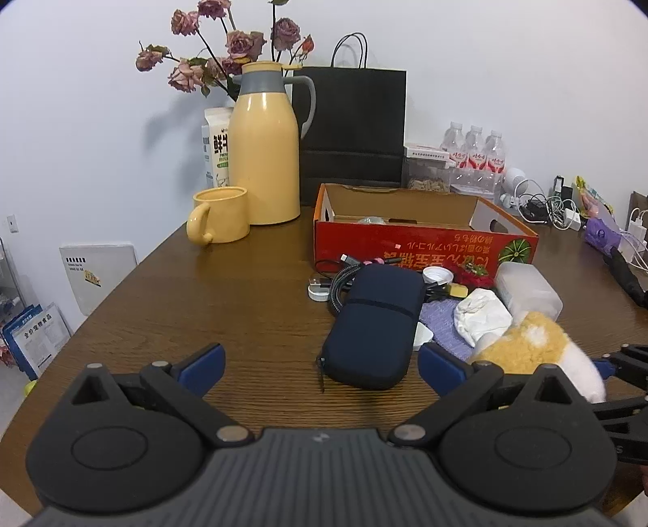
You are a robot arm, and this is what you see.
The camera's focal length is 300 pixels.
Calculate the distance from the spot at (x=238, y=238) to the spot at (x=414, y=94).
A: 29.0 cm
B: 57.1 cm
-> B
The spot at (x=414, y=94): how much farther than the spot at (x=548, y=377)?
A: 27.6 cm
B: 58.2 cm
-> B
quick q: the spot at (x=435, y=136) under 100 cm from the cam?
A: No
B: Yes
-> B
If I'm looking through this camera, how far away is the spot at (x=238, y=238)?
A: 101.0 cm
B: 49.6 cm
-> B
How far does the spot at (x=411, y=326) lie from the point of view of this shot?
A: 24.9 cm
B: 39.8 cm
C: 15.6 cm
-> A
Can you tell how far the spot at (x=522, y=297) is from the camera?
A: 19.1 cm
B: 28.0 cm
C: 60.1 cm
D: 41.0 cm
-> B
